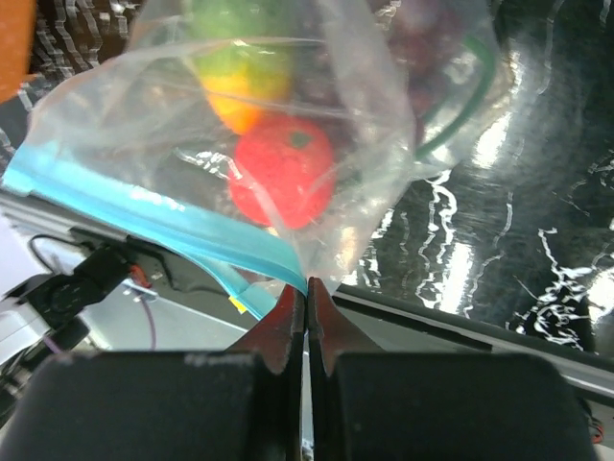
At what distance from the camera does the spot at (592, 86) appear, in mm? Somewhere near 215 mm.
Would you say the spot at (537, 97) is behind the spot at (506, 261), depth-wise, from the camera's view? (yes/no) no
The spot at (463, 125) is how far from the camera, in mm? 258 mm or so.
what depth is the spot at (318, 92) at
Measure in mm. About 267 mm.
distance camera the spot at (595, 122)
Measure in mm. Maybe 224 mm.
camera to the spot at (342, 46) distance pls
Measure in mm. It's about 253 mm away.
